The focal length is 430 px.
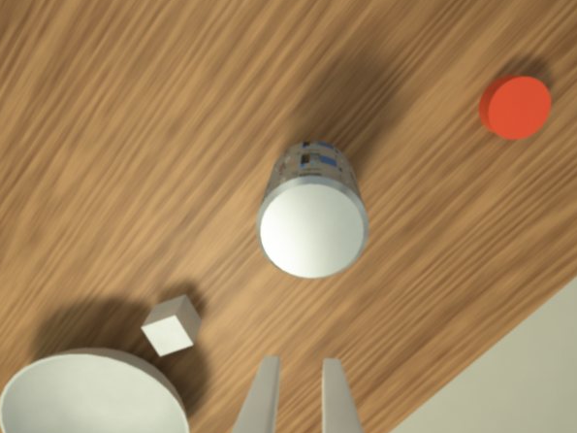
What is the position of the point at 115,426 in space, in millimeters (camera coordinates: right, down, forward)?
(-190, 232, 492)

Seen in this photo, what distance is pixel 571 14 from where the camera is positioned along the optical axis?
314 mm

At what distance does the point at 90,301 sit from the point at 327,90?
1.005 feet

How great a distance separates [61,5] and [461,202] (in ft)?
1.188

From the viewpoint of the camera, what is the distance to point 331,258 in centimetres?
28.2

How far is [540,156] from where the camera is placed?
35.7cm

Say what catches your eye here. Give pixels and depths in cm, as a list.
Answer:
- cube (172, 325): 40.0 cm
- bowl (92, 401): 48.1 cm
- can (312, 213): 27.0 cm
- cylinder (514, 106): 32.2 cm

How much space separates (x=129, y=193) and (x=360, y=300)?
23.8 cm

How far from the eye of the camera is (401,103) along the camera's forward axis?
1.139 feet

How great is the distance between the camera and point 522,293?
408mm

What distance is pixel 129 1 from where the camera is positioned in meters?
0.332

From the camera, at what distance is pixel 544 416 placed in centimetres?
130.0

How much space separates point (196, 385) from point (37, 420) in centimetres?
16.2

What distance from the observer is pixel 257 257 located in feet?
1.341

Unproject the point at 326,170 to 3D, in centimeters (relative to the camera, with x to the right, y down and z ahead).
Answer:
(2.5, -3.0, 28.0)
